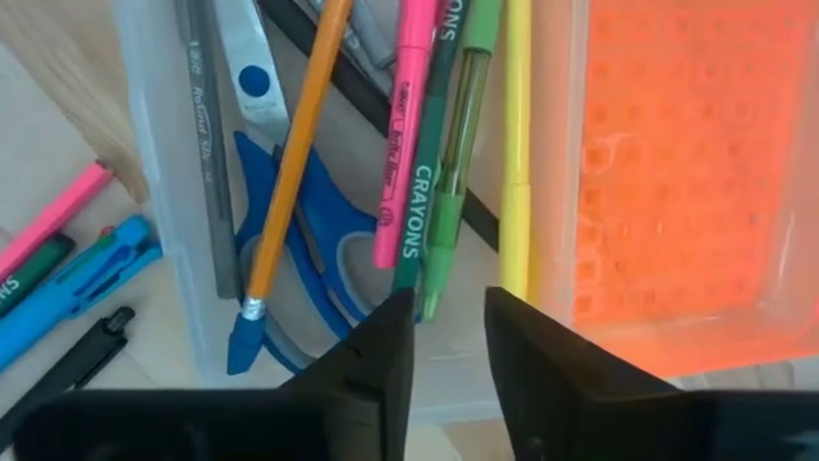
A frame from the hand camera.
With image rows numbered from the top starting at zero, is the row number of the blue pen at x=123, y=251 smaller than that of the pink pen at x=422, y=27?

No

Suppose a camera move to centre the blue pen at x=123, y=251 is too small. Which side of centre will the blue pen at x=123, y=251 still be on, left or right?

Left

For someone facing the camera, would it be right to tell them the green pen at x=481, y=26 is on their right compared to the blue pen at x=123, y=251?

No

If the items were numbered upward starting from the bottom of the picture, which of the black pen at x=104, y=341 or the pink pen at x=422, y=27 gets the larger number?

The pink pen

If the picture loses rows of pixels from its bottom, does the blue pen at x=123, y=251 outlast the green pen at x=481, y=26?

No

